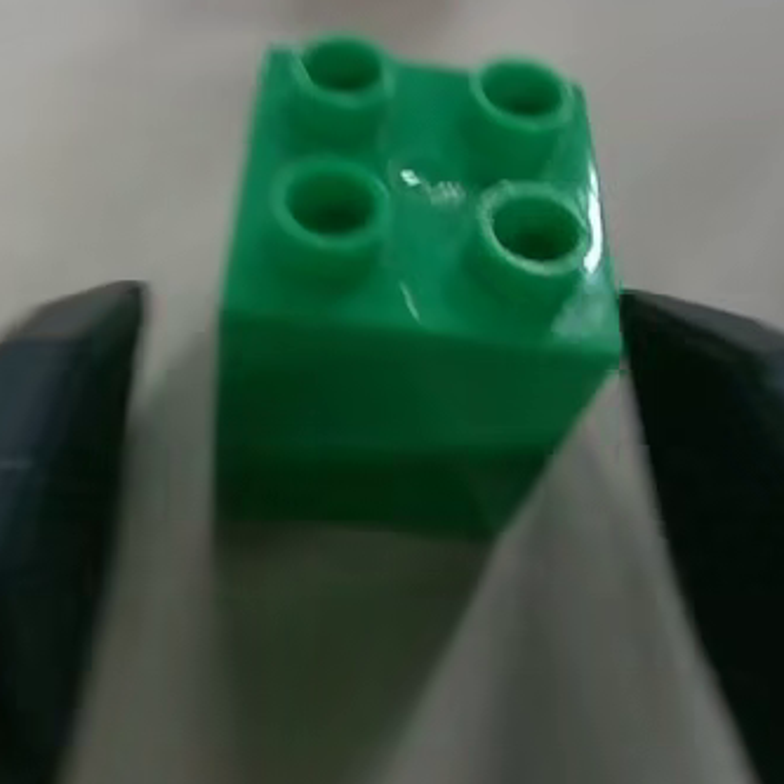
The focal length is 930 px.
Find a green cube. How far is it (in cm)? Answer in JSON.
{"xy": [420, 333], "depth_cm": 7.5}
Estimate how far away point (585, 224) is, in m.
0.077
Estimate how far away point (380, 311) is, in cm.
7.5
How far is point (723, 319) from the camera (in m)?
0.095
